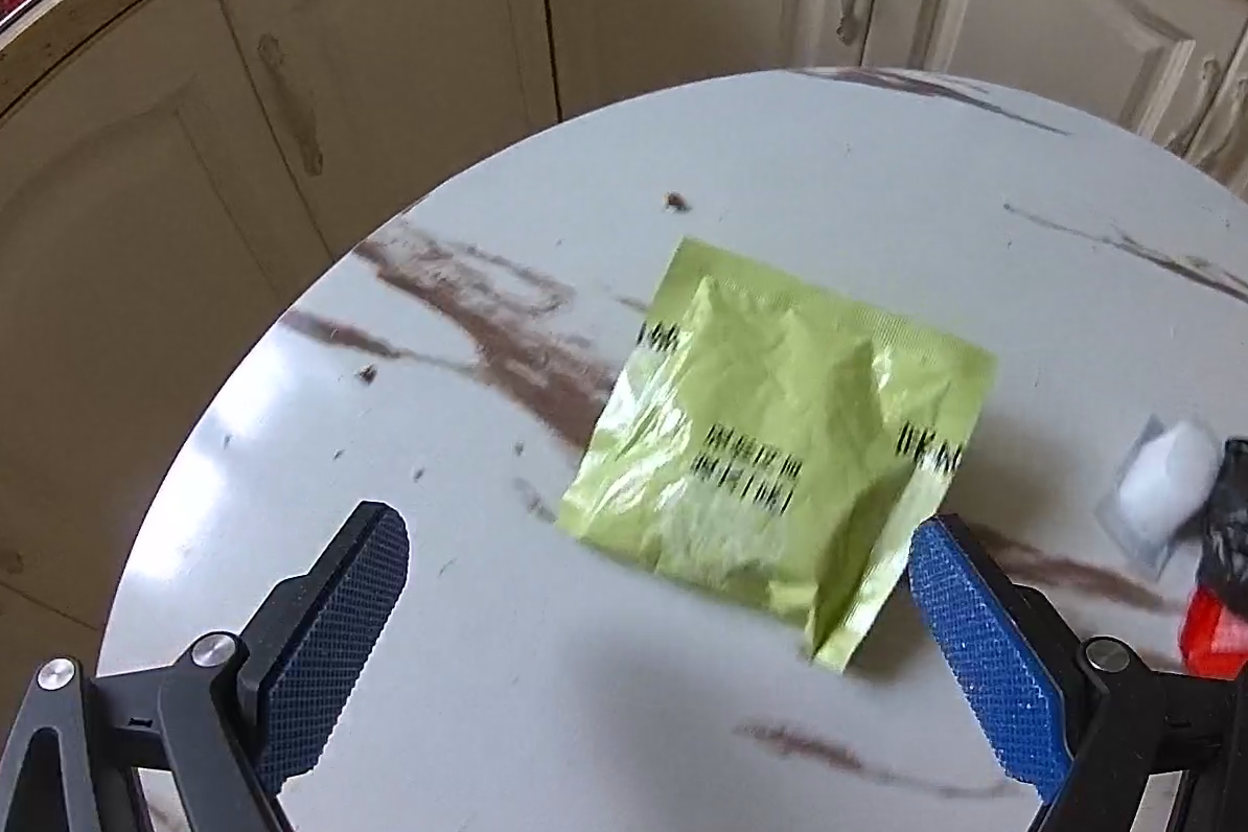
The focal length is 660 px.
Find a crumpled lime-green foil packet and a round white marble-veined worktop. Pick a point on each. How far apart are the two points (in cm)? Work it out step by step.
Crumpled lime-green foil packet: at (778, 451), depth ≈ 13.7 cm
Round white marble-veined worktop: at (652, 809), depth ≈ 12.3 cm
Offset in the image plane ≈ 8.6 cm
Depth offset = 13.7 − 12.3 = 1.4 cm
Total distance = √(offset in the image plane² + depth offset²) = √(8.6² + 1.4²) = 8.7 cm
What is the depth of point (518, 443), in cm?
18.1
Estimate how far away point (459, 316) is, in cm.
20.8
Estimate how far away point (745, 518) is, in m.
0.137
